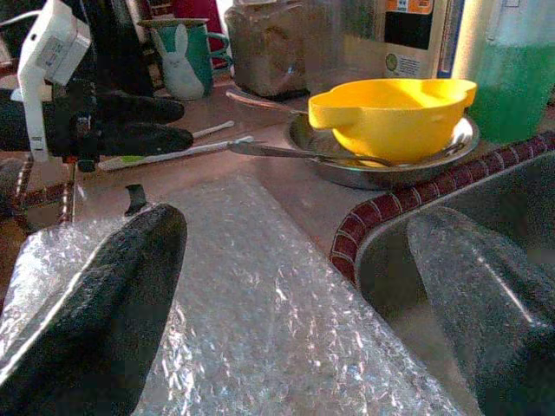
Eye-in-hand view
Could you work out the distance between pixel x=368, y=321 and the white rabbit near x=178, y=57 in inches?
about 17.4 inches

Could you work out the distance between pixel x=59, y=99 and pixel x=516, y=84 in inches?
about 14.5 inches

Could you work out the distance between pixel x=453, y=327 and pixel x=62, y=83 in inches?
about 11.6 inches

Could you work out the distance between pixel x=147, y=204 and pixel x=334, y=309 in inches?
about 7.6 inches

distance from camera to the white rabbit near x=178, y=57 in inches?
about 18.7 inches

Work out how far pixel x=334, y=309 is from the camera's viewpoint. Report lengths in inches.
about 6.4 inches

